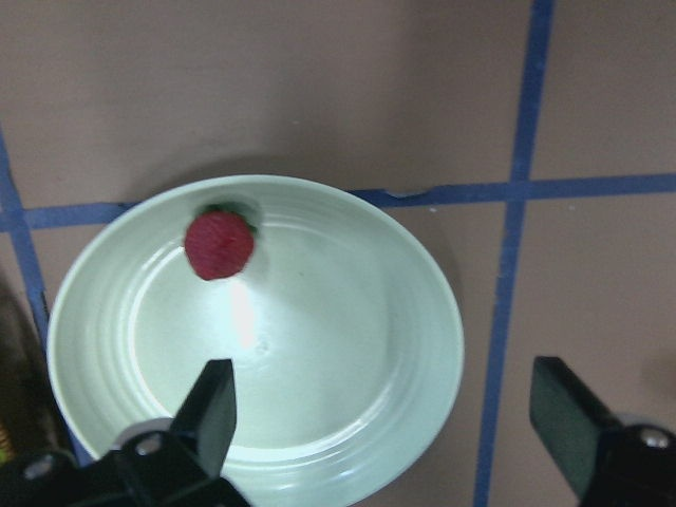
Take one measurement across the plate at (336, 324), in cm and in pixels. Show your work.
Real size ≈ 19.0 cm
Edge pixels: (66, 277), (456, 396)
Size in the image = √((456 − 66)² + (396 − 277)²) = 408 px
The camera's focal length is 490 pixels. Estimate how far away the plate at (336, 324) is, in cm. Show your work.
Depth = focal length × real size ÷ size in the image = 490 × 19.0 ÷ 408 = 22.8 cm
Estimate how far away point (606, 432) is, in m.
0.107
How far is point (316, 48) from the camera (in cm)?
20.8
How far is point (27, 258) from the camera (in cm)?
23.6
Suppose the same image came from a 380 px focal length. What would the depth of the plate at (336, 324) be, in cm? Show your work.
Depth = focal length × real size ÷ size in the image = 380 × 19.0 ÷ 408 = 17.7 cm
